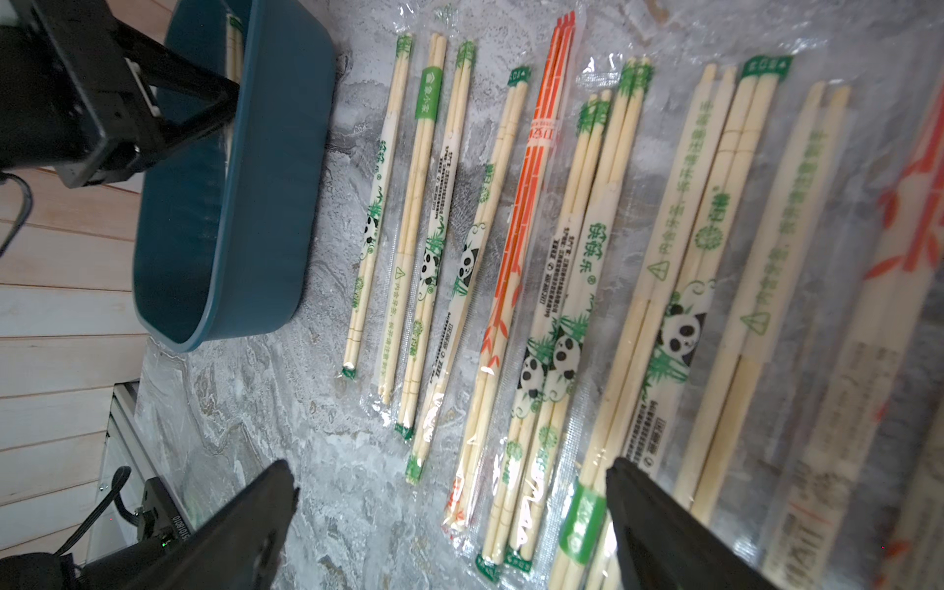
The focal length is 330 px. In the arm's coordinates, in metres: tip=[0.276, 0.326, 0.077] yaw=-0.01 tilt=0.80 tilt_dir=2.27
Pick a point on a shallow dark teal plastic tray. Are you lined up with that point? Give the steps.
Shallow dark teal plastic tray: at (224, 230)
Where the gripper would land if lowered straight down: (535, 430)
Offset right in the picture ≈ -0.151 m
Offset up in the picture ≈ 0.091 m
Picture right, in the arm's axes = (cos(yaw), sin(yaw)) = (cos(-0.01), sin(-0.01)) = (1.000, -0.010)
Picture up, in the arm's axes = (-sin(yaw), cos(yaw)) = (0.010, 1.000)
Move = offset right × picture right + offset up × picture up = -0.151 × (1.000, -0.010) + 0.091 × (0.010, 1.000) = (-0.150, 0.093) m
New position = tip + move = (0.276, 0.326) + (-0.150, 0.093) = (0.126, 0.419) m
Distance to move = √((-0.150)² + 0.093²) = 0.176 m
Lined up (within 0.02 m)? 0.176 ≥ 0.02, so no
